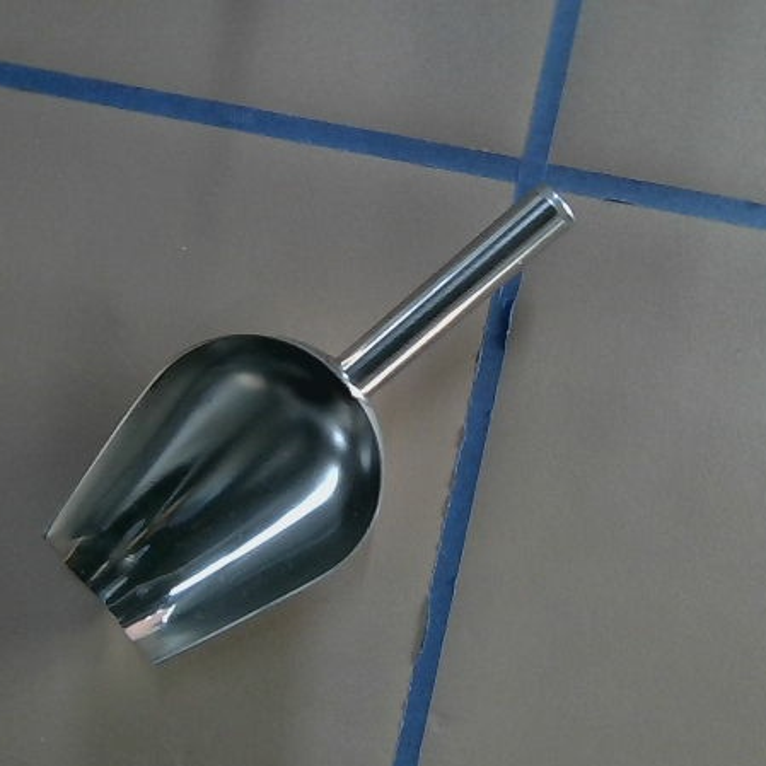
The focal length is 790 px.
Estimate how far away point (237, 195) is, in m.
0.327
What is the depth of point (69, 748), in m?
0.341
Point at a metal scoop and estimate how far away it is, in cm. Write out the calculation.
Position in the image: (236, 488)
Edges: (94, 592), (571, 210)
Size in pixels = sqrt((571 - 94)^2 + (592 - 210)^2) = 611 px
True size: about 23.8 cm
Depth = focal length * true size / size in pixels = 790 * 23.8 / 611 = 30.8 cm
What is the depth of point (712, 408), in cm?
32.0
